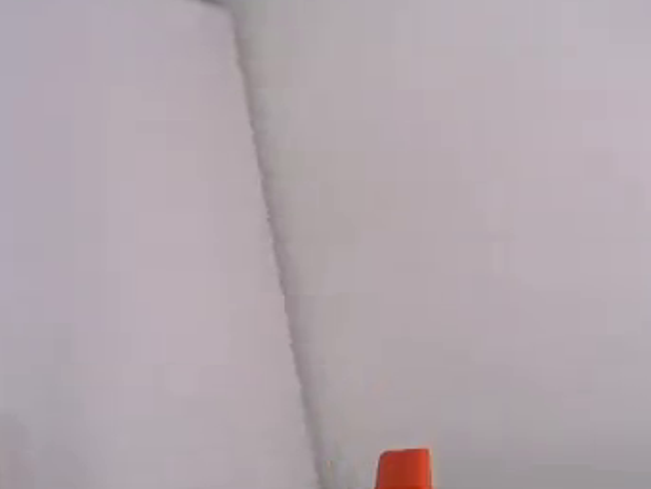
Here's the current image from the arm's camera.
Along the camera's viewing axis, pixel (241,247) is 35.4in out.
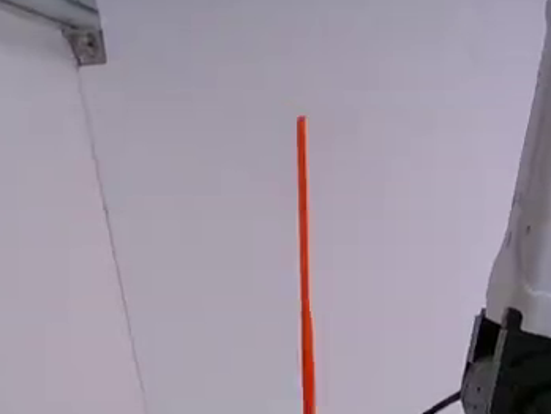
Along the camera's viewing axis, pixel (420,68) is 30.9in out.
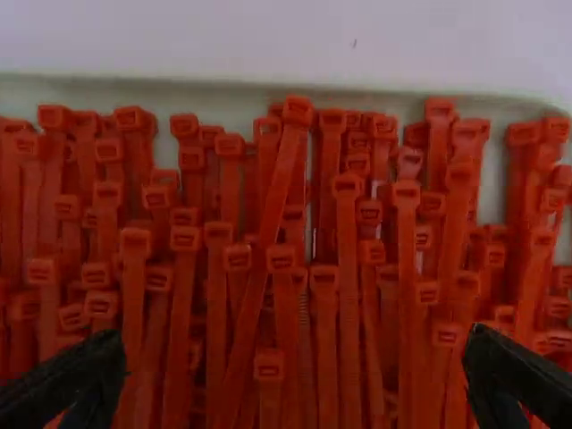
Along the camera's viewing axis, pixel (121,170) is 4.7in out.
